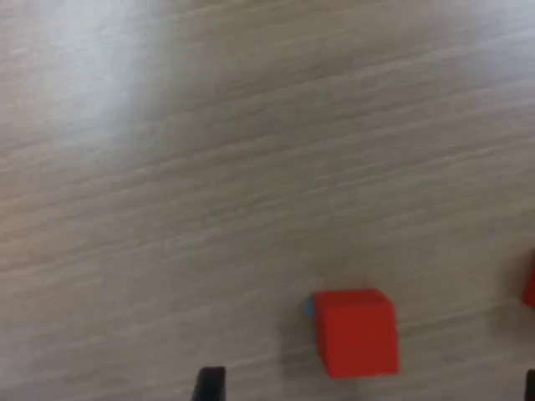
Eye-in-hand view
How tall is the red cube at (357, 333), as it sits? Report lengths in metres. 0.031
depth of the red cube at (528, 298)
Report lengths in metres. 0.205
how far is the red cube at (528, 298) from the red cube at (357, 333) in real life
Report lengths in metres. 0.076
